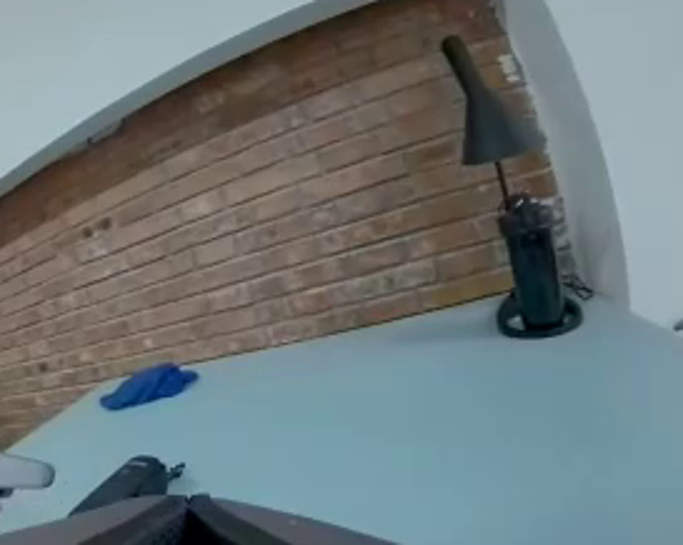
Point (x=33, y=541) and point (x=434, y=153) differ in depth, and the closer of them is point (x=33, y=541).
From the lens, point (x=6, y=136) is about 27.6 in away.
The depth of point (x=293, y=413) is 21.4 in.
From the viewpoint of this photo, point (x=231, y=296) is 34.9 in away.
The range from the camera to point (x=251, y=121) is 32.5 in.
